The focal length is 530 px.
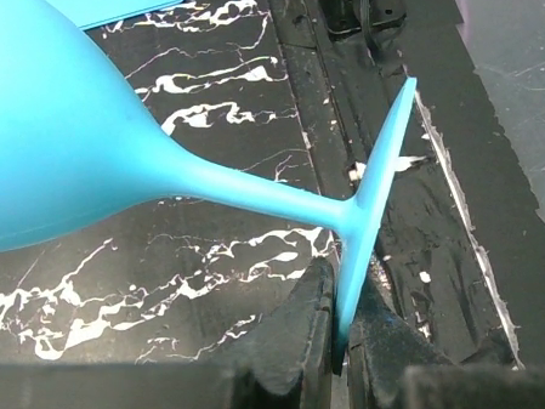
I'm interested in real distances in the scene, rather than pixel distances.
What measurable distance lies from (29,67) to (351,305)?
0.086m

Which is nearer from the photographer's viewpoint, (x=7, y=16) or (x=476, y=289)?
(x=7, y=16)

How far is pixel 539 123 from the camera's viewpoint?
0.380 m

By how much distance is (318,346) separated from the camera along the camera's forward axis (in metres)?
0.092

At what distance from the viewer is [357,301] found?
0.354 ft

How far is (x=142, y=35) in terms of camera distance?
48.6 cm

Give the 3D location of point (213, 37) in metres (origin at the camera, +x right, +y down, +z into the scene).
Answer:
(-0.050, -0.147, 0.472)

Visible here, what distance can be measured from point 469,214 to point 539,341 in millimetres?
97

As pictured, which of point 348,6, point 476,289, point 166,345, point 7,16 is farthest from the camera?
point 348,6

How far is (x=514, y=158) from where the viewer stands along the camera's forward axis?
0.371 metres

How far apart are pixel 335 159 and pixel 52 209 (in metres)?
0.292

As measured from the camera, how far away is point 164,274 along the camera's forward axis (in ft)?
1.262

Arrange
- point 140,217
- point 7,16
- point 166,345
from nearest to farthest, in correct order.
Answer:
point 7,16 → point 166,345 → point 140,217

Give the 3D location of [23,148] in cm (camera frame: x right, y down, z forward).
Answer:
(-5.3, -1.2, 12.2)

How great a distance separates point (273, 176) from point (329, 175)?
0.139 feet

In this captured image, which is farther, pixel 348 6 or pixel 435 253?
pixel 348 6

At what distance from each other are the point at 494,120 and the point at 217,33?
249 millimetres

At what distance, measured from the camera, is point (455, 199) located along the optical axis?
36.7cm

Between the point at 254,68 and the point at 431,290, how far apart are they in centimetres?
23.6

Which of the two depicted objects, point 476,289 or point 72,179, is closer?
point 72,179

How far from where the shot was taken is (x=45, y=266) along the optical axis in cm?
40.5

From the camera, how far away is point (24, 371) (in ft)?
0.119

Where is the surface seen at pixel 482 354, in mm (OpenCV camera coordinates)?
(135, 97, 321)
